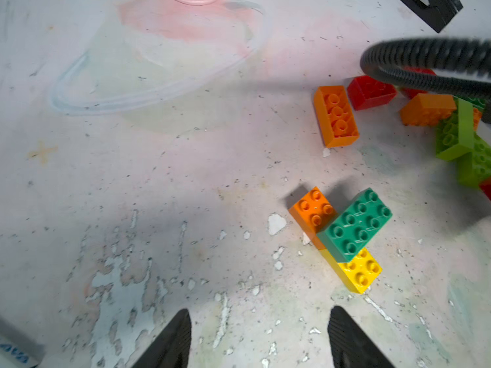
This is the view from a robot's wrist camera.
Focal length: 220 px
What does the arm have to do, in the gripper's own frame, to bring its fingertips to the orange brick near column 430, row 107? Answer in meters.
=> 0.198 to the right; 0.047 up; 0.204 forward
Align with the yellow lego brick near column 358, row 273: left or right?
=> right
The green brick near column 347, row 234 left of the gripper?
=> no
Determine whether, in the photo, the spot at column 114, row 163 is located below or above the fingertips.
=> above
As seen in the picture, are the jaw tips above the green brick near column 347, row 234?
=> no
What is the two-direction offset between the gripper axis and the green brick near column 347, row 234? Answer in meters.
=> 0.075 to the right; 0.034 down
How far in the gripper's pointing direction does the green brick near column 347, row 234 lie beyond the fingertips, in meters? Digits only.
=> 0.089
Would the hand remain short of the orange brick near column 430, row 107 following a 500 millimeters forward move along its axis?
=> no
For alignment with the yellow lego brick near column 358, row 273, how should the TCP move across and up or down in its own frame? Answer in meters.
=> 0.089 to the right; 0.070 down
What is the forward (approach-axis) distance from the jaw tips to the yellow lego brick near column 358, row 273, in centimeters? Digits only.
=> 8.3
